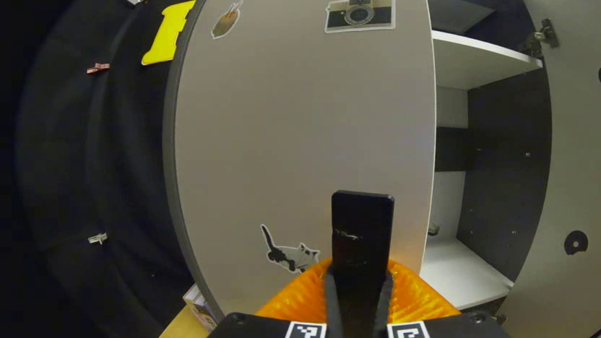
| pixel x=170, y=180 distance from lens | 0.234 m |
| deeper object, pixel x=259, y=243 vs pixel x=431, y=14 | pixel x=431, y=14 |
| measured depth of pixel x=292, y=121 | 0.166 m |
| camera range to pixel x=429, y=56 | 0.118 m |
